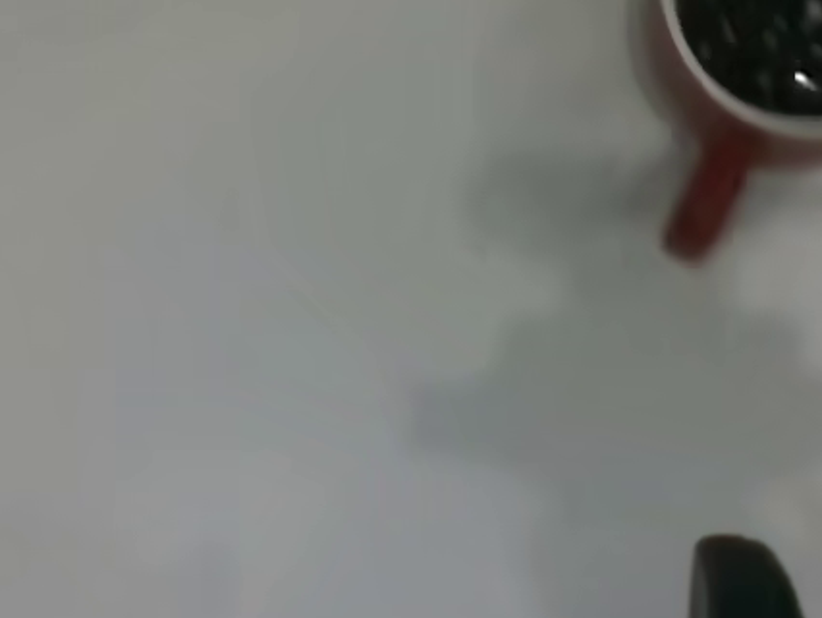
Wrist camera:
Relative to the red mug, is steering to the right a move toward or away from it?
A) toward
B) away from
A
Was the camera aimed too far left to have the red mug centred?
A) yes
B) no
A
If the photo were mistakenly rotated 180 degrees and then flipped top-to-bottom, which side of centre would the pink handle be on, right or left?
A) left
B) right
A
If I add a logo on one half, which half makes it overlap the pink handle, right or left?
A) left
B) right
B
